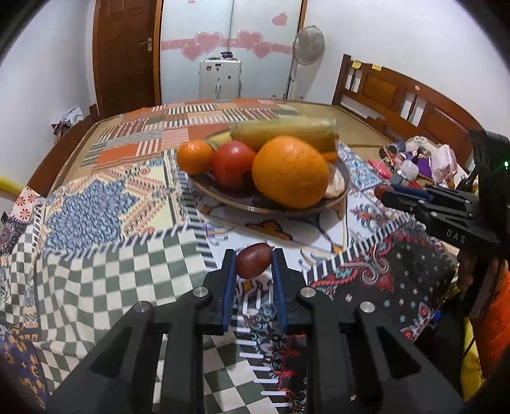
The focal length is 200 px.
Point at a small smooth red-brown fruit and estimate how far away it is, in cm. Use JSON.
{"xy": [254, 260], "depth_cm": 11.2}
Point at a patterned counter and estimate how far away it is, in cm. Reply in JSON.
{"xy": [105, 274], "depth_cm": 12.2}
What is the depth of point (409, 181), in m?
0.529
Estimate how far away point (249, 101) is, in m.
1.176
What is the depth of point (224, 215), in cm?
18.6
